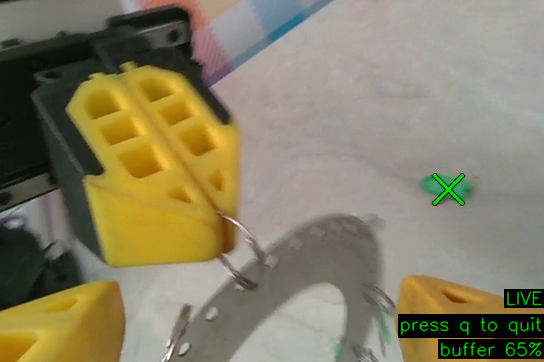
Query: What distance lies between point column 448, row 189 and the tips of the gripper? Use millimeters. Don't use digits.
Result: three hundred ninety-one millimetres
